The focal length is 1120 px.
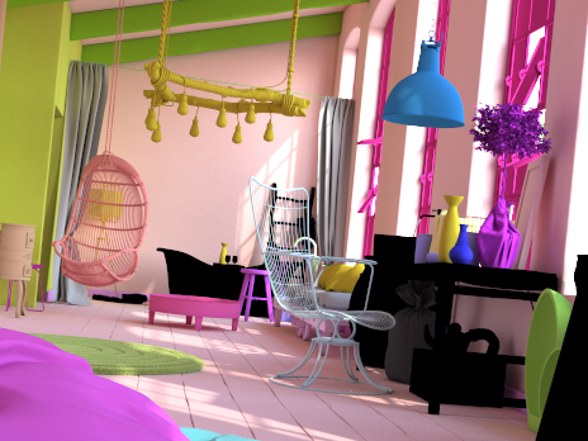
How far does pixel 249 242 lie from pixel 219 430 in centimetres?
1037

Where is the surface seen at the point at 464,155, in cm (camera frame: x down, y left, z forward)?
(-49, -127, 835)

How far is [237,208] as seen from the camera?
15.1m

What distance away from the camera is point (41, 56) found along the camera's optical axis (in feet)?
38.2

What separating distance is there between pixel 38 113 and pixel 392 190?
3725mm

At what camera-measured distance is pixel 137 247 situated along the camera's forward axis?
438 inches

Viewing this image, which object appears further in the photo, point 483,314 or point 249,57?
point 249,57

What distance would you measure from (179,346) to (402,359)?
2.02 meters

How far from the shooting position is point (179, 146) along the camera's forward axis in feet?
49.3

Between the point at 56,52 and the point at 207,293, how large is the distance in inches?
143

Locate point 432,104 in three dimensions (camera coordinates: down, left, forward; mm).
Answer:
(-701, -842, 6810)

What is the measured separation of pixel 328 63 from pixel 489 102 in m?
7.30

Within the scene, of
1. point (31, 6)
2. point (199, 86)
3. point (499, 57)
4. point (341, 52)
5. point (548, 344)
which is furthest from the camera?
point (341, 52)

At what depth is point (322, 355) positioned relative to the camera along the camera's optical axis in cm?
908

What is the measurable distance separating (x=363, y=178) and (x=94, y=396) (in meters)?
10.3

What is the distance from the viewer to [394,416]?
574 centimetres

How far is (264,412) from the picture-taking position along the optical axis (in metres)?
5.43

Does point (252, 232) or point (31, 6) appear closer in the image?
point (31, 6)

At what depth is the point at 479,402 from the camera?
19.6 feet

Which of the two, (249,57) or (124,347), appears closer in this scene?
(124,347)

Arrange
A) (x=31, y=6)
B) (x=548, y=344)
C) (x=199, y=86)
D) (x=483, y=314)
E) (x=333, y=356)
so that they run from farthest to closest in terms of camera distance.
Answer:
(x=31, y=6), (x=199, y=86), (x=333, y=356), (x=483, y=314), (x=548, y=344)

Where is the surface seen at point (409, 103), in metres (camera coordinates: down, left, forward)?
(-0.71, -0.71, 6.84)

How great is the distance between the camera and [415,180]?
10.5 meters
